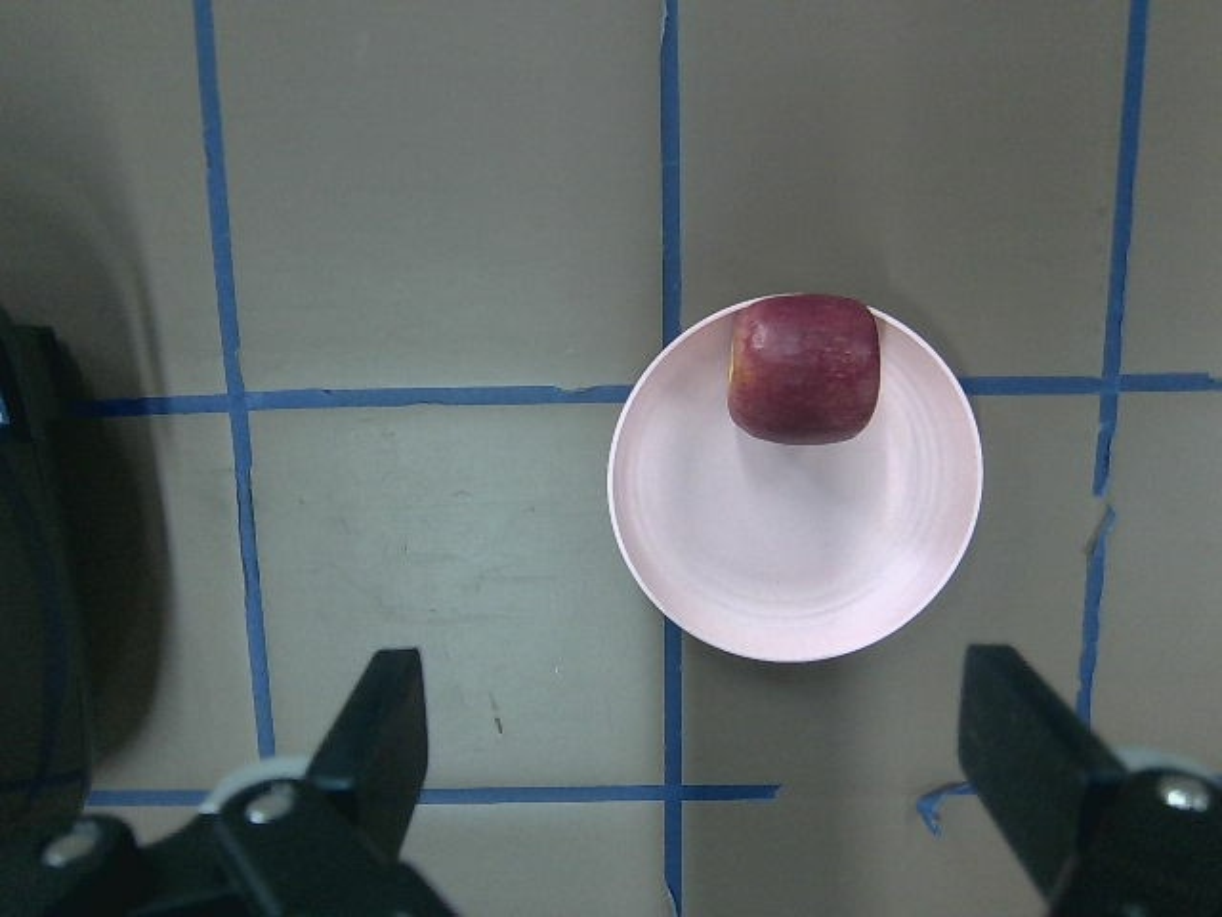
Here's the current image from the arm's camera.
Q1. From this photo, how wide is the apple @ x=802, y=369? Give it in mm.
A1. About 70mm.

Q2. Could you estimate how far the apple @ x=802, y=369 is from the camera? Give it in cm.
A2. About 41.0cm.

